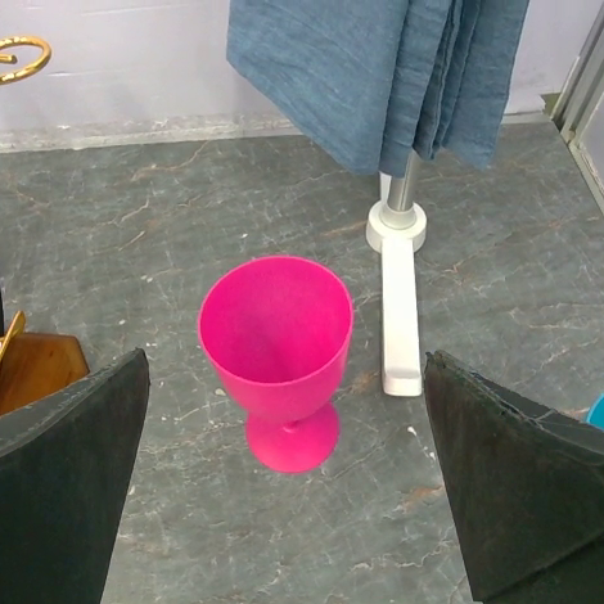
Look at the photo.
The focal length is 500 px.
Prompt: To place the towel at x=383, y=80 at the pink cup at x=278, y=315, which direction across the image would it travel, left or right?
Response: left

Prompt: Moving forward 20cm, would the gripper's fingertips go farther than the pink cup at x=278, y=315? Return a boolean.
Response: true

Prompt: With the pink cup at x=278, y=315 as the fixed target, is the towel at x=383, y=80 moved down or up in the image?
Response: down

